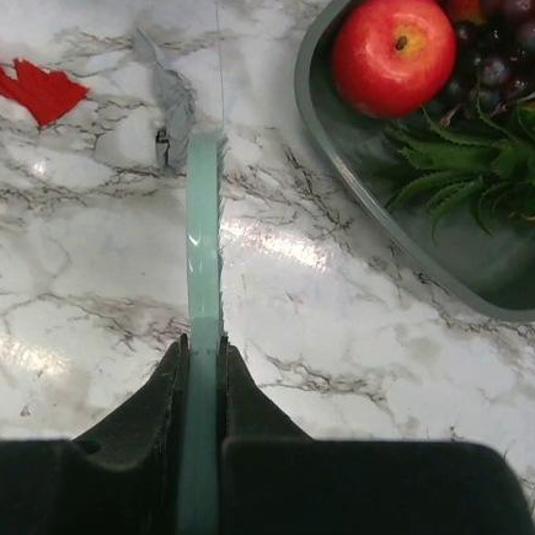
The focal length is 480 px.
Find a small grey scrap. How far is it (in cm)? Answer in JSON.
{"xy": [169, 102], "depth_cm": 34.2}
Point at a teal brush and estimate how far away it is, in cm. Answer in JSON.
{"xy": [203, 225], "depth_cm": 15.5}
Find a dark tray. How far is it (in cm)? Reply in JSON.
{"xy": [482, 281], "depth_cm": 37.0}
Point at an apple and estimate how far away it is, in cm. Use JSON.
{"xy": [394, 49], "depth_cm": 29.5}
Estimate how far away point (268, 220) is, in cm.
36.5
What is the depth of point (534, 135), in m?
0.30
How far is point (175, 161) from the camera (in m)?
0.34
